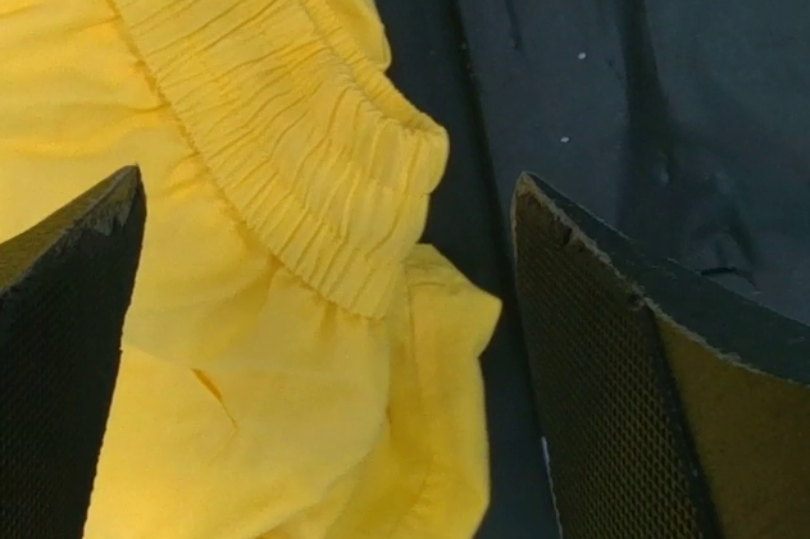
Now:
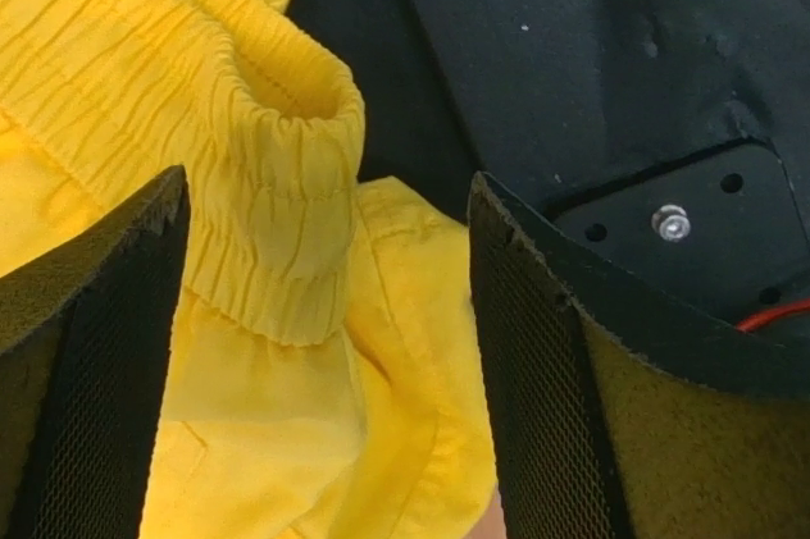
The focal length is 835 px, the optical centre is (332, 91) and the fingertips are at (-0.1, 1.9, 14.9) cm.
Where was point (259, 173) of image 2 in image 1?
[372, 167]
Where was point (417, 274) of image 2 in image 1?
[442, 318]
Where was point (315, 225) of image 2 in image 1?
[408, 217]
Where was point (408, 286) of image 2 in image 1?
[433, 327]
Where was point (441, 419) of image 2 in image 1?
[433, 466]
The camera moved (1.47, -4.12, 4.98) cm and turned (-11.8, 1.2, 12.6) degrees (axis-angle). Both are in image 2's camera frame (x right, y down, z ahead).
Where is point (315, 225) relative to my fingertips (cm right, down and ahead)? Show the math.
Match in image 1: (408, 217)
Lens distortion: small
Corrected for the turn = (408, 217) rotated by (11.8, -1.2, -12.6) degrees = (397, 28)
Disparity in y = 28 − 225 = -197 px
Pixels from centre = 28 − 91 = -63 px
Depth = (focal length × move down − pixels from centre × move ahead) / disparity = (835 × (-4.12) − (-63) × 4.98) / (-197) = (-3440.2 − (-313.74)) / (-197) = -3126.46 / (-197) = 15.9 cm
Right of the camera = (x − centre x) × depth / focal length = (315 − 332) × 15.9 / 835 = -0.3 cm
Down from the camera = (y − centre y) × depth / focal length = (225 − 91) × 15.9 / 835 = 2.6 cm
From the fingertips = (right, down, depth) − fingertips = (-0.3, 2.6, 15.9) − (-0.1, 1.9, 14.9) = (-0.2, 0.7, 1.0) cm
If I closed now, would that point be between the fingertips? maybe
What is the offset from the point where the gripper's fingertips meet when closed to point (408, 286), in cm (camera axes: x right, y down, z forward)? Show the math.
Match in image 1: (433, 327)
Lens distortion: small
Corrected for the turn = (433, 327) rotated by (11.8, -1.2, -12.6) degrees = (441, 126)
Disparity in y = 126 − 286 = -160 px
Pixels from centre = 126 − 91 = 35 px
Depth = (focal length × move down − pixels from centre × move ahead) / disparity = (835 × (-4.12) − 35 × 4.98) / (-160) = (-3440.2 − 174.3) / (-160) = -3614.5 / (-160) = 22.6 cm
Right of the camera = (x − centre x) × depth / focal length = (408 − 332) × 22.6 / 835 = 2.1 cm
Down from the camera = (y − centre y) × depth / focal length = (286 − 91) × 22.6 / 835 = 5.3 cm
From the fingertips = (right, down, depth) − fingertips = (2.1, 5.3, 22.6) − (-0.1, 1.9, 14.9) = (2.2, 3.4, 7.7) cm
If I closed now, would that point be between the fingertips? no
